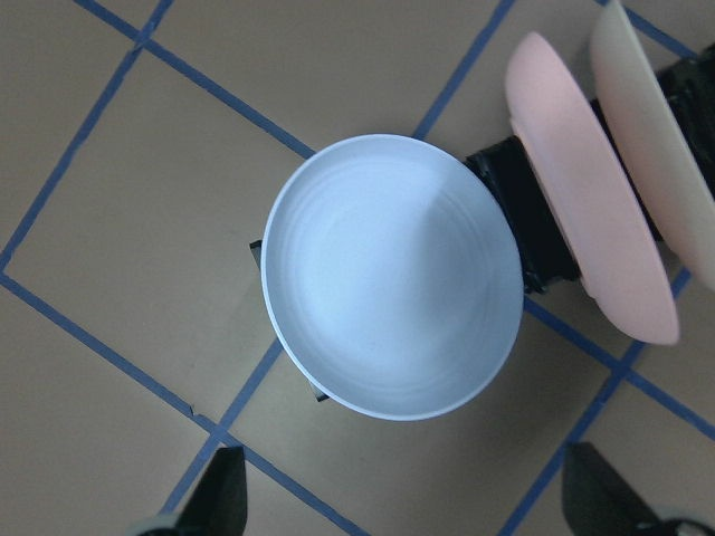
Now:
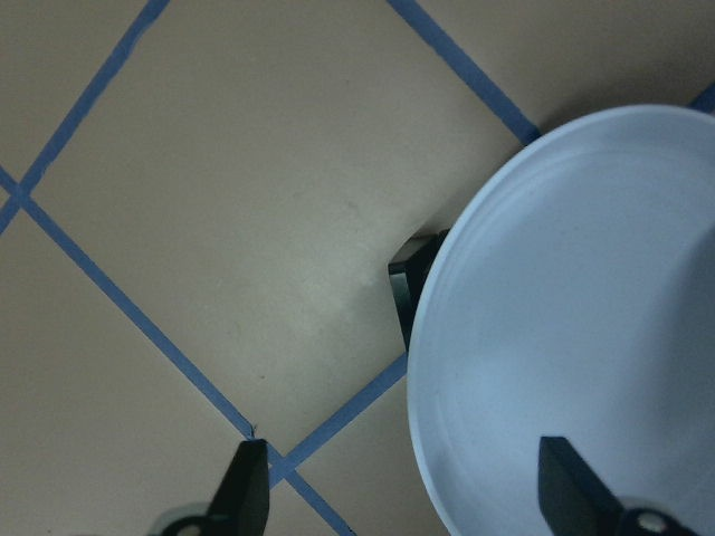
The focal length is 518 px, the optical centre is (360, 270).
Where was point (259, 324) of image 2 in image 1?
[184, 327]
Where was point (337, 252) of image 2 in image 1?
[229, 265]
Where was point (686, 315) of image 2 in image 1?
[434, 250]
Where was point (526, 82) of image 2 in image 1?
[321, 141]
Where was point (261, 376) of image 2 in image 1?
[191, 365]
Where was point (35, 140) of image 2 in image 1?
[5, 232]
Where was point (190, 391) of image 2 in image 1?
[140, 390]
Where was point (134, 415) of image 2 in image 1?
[99, 422]
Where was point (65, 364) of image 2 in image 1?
[39, 395]
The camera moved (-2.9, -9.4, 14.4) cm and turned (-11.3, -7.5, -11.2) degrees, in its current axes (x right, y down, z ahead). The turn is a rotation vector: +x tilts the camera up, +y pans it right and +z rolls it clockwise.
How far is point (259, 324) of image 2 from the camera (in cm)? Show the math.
Same point in image 1: (184, 327)
Lens distortion: small
With the camera's turn undone = (184, 327) rotated by (11.3, 7.5, 11.2) degrees = (259, 197)
Disparity in y = 197 − 324 = -127 px
Pixels from centre = 197 − 270 = -73 px
Depth = (focal length × move down − pixels from centre × move ahead) / disparity = (518 × (-9.4) − (-73) × 14.4) / (-127) = (-4869.2 − (-1051.2)) / (-127) = -3818 / (-127) = 30.1 cm
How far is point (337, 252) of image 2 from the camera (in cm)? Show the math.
Same point in image 1: (229, 265)
Lens distortion: small
With the camera's turn undone = (229, 265) rotated by (11.3, 7.5, 11.2) degrees = (310, 144)
Disparity in y = 144 − 252 = -108 px
Pixels from centre = 144 − 270 = -126 px
Depth = (focal length × move down − pixels from centre × move ahead) / disparity = (518 × (-9.4) − (-126) × 14.4) / (-108) = (-4869.2 − (-1814.4)) / (-108) = -3054.8 / (-108) = 28.3 cm
